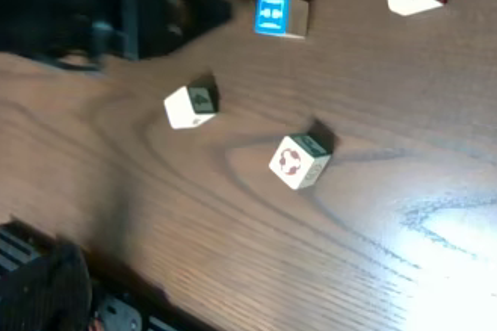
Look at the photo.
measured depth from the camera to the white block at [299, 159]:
0.37 m
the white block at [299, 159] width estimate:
0.04 m
